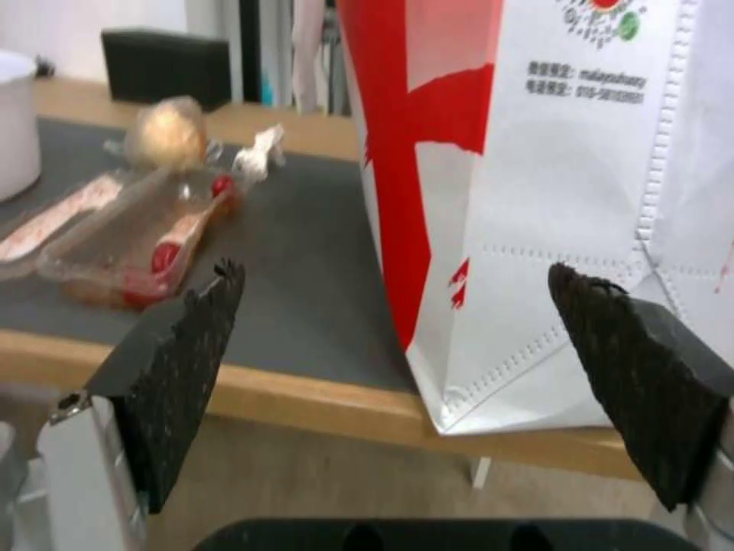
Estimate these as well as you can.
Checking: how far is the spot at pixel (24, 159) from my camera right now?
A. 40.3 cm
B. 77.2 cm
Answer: A.
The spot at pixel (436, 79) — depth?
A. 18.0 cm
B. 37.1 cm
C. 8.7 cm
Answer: A.
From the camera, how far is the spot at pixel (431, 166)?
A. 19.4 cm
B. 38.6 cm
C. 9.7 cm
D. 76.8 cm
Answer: A.
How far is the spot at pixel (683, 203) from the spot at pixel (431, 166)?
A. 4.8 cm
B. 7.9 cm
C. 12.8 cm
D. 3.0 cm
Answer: C.
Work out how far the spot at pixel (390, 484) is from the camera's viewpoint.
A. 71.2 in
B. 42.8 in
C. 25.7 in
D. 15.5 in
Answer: B.
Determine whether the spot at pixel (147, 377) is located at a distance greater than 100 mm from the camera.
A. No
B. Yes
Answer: A.
